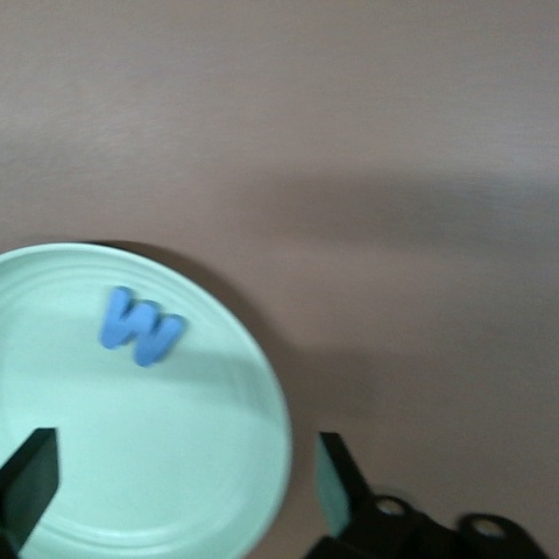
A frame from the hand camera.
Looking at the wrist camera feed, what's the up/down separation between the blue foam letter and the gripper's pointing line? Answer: up 3.9 cm
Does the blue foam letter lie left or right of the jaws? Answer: left
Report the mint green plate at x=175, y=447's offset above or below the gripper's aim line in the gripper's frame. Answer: down 3.3 cm
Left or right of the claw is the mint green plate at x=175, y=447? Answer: left
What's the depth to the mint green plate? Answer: around 24.3 cm
